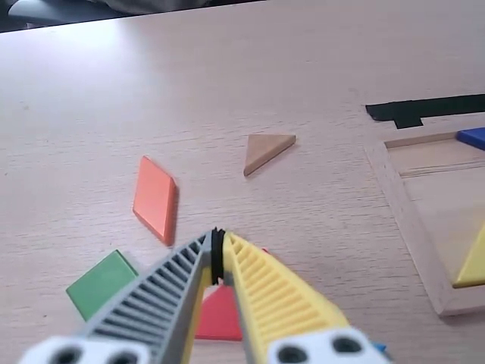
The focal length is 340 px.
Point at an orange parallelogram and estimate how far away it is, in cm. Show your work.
Pixel: (154, 199)
Opposite edges: (134, 198), (178, 203)
Size in the image = √((178 - 134)² + (203 - 198)²) = 44 px
Actual size ≈ 3.0 cm
Distance from the camera = focal length × actual size / size in the image = 340 × 3.0 / 44 = 23.2 cm
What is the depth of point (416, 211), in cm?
20.9
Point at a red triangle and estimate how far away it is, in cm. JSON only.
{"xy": [222, 312], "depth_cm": 18.4}
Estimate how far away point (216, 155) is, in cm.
25.5
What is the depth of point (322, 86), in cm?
28.4
